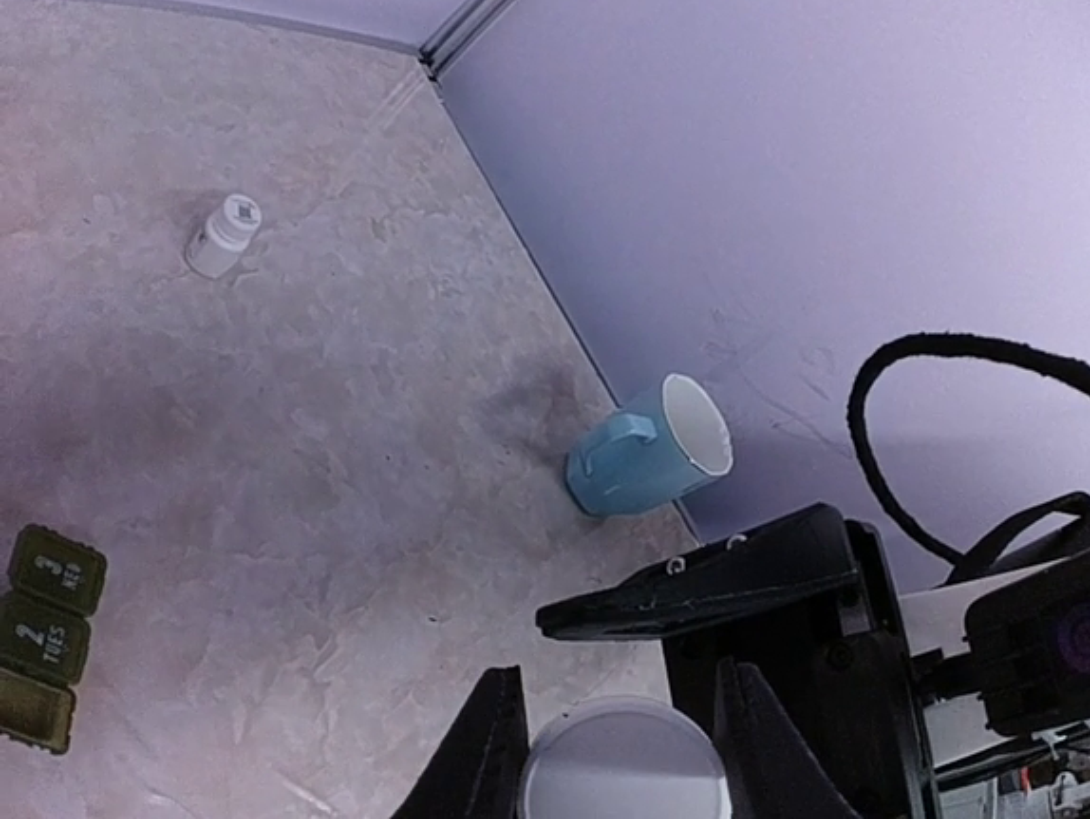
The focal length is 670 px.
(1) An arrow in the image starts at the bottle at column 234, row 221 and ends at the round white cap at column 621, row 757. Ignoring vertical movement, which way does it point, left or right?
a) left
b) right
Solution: b
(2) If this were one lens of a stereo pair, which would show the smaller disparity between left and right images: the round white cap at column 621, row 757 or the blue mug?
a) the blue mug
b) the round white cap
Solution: a
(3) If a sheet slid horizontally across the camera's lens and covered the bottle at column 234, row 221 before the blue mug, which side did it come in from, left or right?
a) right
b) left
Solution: b
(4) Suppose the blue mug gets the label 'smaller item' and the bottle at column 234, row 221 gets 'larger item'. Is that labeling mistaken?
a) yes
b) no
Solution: a
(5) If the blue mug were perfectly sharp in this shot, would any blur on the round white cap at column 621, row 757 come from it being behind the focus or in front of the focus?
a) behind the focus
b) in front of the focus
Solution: b
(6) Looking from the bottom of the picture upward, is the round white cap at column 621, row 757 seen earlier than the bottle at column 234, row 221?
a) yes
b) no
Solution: a
